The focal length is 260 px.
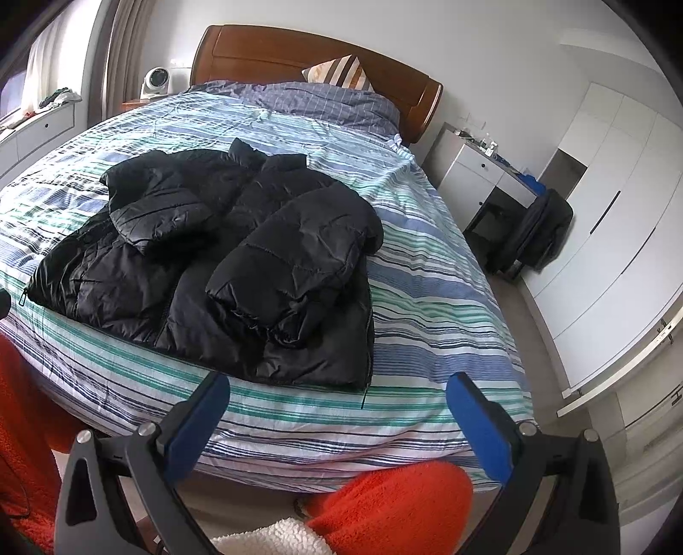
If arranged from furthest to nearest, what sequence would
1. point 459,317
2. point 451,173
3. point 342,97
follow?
point 451,173
point 342,97
point 459,317

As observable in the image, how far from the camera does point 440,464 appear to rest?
27.9 centimetres

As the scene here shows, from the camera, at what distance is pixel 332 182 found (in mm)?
612

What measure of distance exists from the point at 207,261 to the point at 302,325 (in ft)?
0.483

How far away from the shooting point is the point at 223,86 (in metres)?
1.256

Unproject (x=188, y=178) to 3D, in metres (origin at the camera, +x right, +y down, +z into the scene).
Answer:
(-0.308, -0.244, 0.446)

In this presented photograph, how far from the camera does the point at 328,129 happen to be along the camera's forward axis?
43.63 inches

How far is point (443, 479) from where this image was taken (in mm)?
251

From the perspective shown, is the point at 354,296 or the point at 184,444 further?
the point at 354,296

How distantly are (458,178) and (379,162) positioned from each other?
935 mm

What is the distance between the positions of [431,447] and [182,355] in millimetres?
319

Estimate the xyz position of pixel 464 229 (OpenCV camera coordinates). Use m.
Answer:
(1.036, -0.532, 1.894)

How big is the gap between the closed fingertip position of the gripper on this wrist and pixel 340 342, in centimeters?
14.6

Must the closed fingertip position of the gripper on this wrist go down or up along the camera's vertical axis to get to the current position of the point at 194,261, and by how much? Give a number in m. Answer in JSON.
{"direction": "up", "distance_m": 0.079}

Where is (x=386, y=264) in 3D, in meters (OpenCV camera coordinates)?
(0.099, -0.063, 0.513)

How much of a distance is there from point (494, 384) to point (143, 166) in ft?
2.635

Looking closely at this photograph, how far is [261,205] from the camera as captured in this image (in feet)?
1.448

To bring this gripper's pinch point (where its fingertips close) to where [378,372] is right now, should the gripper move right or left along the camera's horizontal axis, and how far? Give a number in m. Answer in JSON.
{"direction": "right", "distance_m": 0.052}

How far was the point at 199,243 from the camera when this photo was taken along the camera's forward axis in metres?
0.323

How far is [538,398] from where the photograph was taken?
1178mm

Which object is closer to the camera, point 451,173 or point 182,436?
point 182,436

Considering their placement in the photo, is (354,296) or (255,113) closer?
(354,296)

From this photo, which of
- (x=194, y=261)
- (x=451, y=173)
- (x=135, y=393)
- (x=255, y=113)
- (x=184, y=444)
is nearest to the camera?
(x=184, y=444)

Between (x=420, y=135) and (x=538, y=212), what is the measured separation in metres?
1.042

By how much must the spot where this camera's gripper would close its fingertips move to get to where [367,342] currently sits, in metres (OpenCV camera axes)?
(0.035, 0.018, 0.173)

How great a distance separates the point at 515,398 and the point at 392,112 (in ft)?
5.661

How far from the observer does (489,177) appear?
4.999 feet
